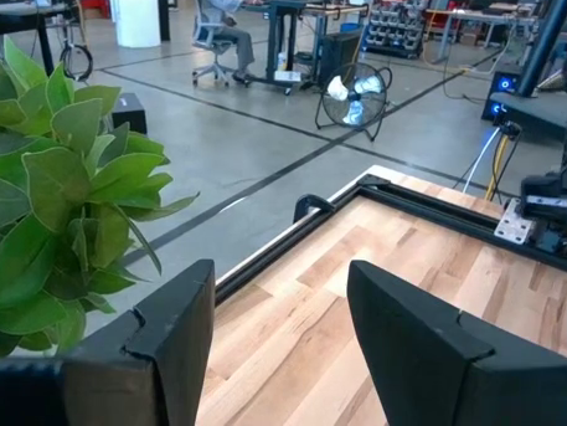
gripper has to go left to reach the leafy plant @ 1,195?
yes

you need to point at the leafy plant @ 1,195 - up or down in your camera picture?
up

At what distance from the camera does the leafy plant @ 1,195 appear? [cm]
14

